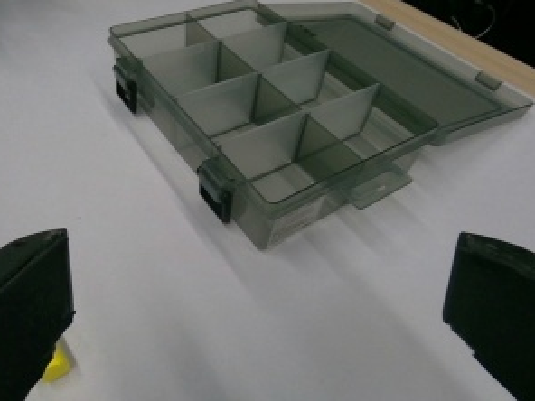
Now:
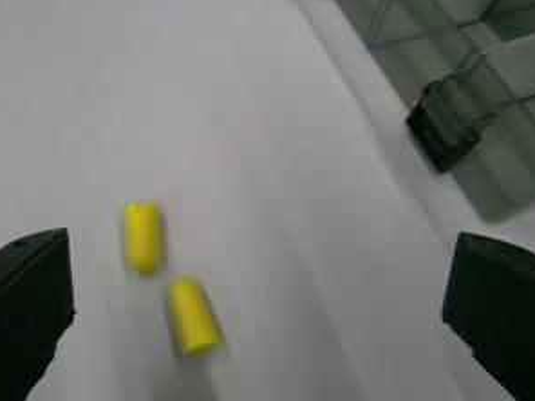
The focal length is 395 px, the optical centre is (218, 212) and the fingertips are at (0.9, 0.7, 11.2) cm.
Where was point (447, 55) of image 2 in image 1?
[205, 150]
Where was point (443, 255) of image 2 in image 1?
[238, 283]
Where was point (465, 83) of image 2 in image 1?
[214, 164]
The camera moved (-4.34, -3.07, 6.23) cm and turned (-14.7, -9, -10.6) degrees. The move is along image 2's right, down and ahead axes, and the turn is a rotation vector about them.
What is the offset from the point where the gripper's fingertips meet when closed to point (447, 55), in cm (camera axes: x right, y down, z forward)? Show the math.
Same point in image 1: (205, 150)
Lens distortion: small
Corrected for the turn = (205, 150) rotated by (14.7, 9, 10.6) degrees = (291, 43)
Shift in x = 291 - 447 = -156 px
Pixels from centre = 291 - 218 = 73 px
Depth = (focal length * move right - pixels from centre * move ahead) / shift = (395 * (-4.34) - 73 * 6.23) / (-156) = (-1714.3 - 454.79) / (-156) = -2169.09 / (-156) = 13.9 cm
Right of the camera: about 8.2 cm
Down from the camera: about -5.6 cm
From the fingertips = (right, down, depth) - fingertips = (8.2, -5.6, 13.9) - (0.9, 0.7, 11.2) = (7.3, -6.3, 2.7) cm
Between the fingers? no
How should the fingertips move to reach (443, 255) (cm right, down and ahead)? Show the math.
Same point in image 1: (238, 283)
Lens distortion: small
Corrected for the turn = (238, 283) rotated by (14.7, 9, 10.6) degrees = (296, 190)
Shift in x = 296 - 443 = -147 px
Pixels from centre = 296 - 218 = 78 px
Depth = (focal length * move right - pixels from centre * move ahead) / shift = (395 * (-4.34) - 78 * 6.23) / (-147) = (-1714.3 - 485.94) / (-147) = -2200.24 / (-147) = 15.0 cm
Right of the camera: about 8.7 cm
Down from the camera: about 1.6 cm
From the fingertips = (right, down, depth) - fingertips = (8.7, 1.6, 15.0) - (0.9, 0.7, 11.2) = (7.8, 0.9, 3.8) cm
Between the fingers? no
